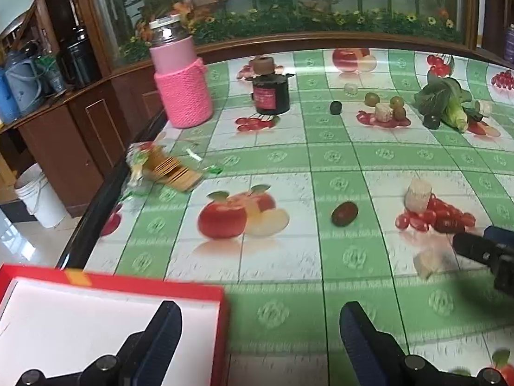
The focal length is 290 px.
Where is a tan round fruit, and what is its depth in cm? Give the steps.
Pixel: (269, 223)
Edge pixels: (245, 233), (288, 214)
Size in pixels = sqrt((288 - 245)**2 + (233 - 214)**2) = 47 px
True size ~ 4.4 cm
Depth = focal length * true size / size in pixels = 290 * 4.4 / 47 = 27.1 cm
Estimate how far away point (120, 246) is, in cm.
27.4
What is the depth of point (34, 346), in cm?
18.2
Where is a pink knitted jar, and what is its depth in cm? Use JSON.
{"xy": [185, 94], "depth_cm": 38.8}
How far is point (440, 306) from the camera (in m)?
0.185
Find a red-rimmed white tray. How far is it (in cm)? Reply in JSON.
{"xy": [53, 321], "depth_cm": 20.0}
